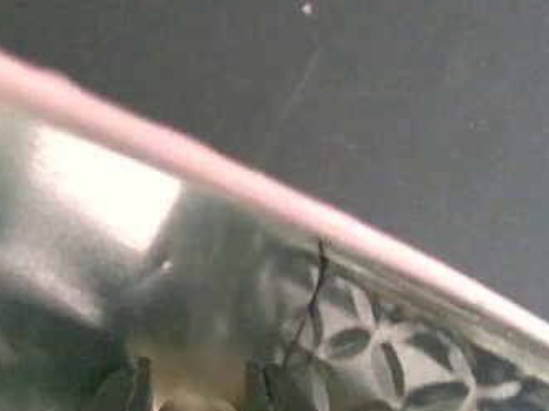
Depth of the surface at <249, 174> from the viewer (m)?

Depth: 0.104 m.

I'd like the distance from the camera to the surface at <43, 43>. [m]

It's about 0.076 m away.

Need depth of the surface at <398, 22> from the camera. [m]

Roughly 0.118 m.

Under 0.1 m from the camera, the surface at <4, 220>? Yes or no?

yes

